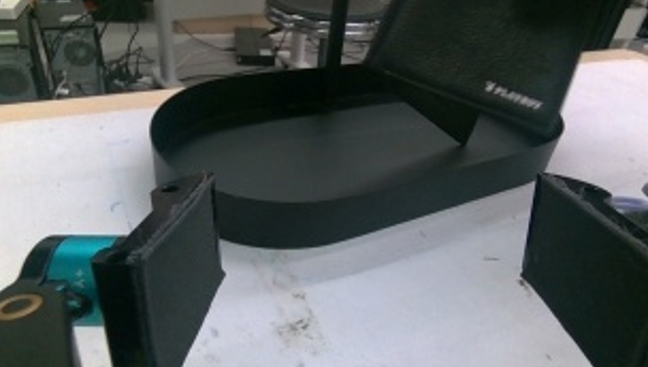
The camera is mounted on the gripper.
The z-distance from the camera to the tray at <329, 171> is 296 mm.
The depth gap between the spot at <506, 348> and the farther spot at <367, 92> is 196 mm.
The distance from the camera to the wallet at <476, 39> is 257 mm.
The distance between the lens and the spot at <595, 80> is 514 mm.
